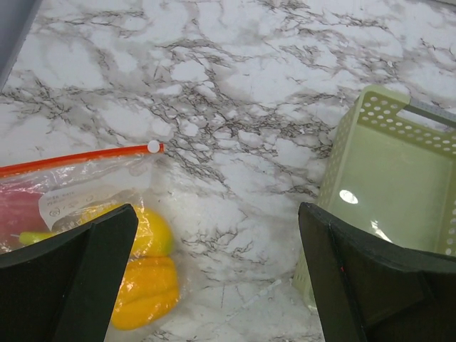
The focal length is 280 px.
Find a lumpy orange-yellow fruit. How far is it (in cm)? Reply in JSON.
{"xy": [147, 296], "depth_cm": 30.6}
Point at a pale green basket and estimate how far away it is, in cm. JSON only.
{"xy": [388, 184], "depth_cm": 42.1}
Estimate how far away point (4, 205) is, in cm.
36.0
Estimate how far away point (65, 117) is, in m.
0.412
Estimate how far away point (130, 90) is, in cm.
42.8
